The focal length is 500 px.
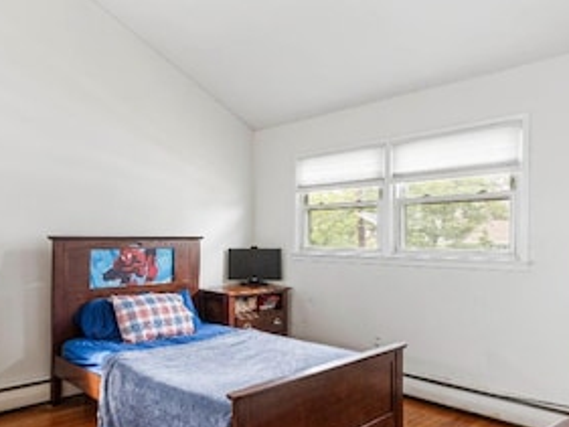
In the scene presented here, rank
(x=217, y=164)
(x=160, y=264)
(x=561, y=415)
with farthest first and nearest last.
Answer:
(x=217, y=164)
(x=160, y=264)
(x=561, y=415)

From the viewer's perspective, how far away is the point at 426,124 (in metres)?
4.25

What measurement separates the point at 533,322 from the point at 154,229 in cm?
297

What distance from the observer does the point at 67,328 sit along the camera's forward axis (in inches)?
137

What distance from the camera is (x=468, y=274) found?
396 centimetres

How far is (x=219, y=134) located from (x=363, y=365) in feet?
9.65

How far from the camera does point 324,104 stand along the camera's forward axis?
4.71 meters

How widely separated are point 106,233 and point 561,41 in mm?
3407

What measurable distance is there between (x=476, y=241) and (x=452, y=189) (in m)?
0.44

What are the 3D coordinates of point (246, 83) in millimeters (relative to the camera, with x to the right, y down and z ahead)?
(-408, -1161, 4659)

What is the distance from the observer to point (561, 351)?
352 cm

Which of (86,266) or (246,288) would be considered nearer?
(86,266)

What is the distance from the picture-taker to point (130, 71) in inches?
166

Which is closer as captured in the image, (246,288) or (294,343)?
(294,343)

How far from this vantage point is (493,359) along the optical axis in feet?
12.4

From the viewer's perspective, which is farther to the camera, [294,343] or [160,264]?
[160,264]

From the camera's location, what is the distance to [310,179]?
498 cm

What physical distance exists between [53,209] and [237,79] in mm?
2033

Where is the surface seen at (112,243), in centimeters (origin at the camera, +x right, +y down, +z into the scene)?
(-140, 25, 380)

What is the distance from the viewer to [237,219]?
521 centimetres

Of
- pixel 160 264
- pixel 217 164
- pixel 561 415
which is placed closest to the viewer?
pixel 561 415

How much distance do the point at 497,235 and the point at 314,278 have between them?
1.61 meters

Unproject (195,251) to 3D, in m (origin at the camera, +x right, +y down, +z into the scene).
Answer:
(-0.86, 0.36, 4.48)
